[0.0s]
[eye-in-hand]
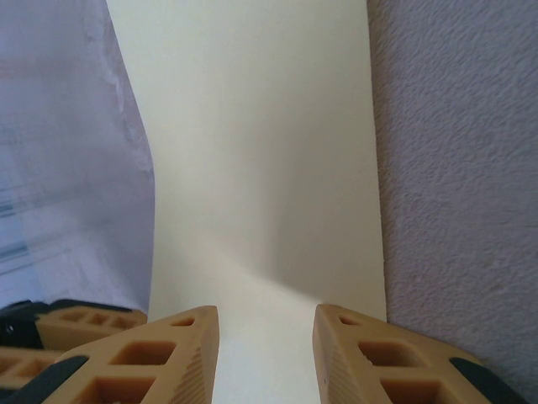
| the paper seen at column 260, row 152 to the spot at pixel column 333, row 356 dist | 53 mm |
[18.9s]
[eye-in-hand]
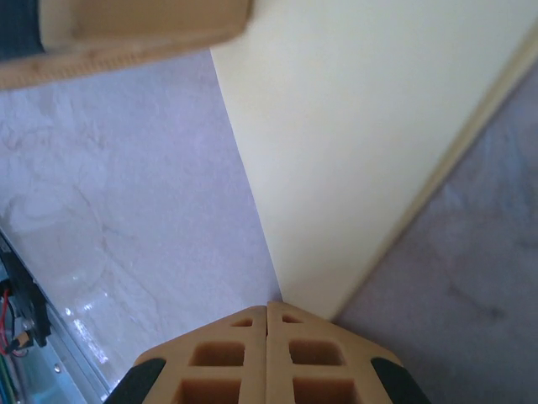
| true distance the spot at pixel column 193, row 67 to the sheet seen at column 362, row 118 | 50 mm |
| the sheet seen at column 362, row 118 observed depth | 62 mm |
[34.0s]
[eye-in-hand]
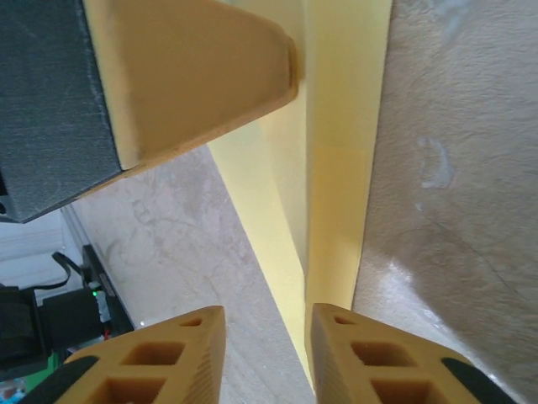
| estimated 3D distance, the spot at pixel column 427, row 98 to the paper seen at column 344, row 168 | 32 mm |
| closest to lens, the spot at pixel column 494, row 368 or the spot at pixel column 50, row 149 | the spot at pixel column 50, row 149 |
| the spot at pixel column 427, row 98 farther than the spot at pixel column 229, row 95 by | 23 mm |
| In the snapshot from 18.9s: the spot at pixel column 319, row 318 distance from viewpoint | 82 mm |
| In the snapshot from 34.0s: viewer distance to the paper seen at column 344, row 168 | 109 mm |
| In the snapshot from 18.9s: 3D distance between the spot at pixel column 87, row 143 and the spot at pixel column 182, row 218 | 69 mm |
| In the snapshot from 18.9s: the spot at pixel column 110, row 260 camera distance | 166 mm |
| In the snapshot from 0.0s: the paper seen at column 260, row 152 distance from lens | 90 mm |
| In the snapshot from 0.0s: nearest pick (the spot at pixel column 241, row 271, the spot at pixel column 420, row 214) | the spot at pixel column 420, row 214 |
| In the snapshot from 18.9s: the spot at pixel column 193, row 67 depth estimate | 88 mm |
